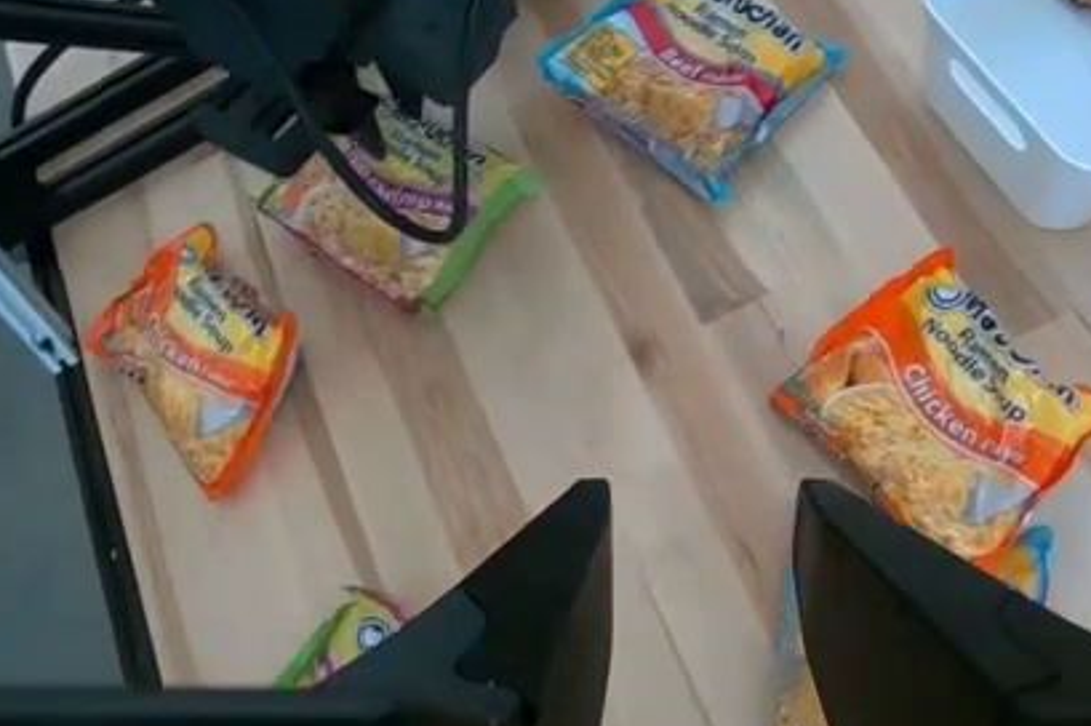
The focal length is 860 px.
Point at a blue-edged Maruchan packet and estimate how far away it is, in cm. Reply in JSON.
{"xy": [686, 62], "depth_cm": 49.1}
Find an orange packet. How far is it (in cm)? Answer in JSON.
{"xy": [190, 334], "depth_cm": 49.0}
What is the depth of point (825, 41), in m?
0.497
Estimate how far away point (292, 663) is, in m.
0.445
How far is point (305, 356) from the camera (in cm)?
52.3
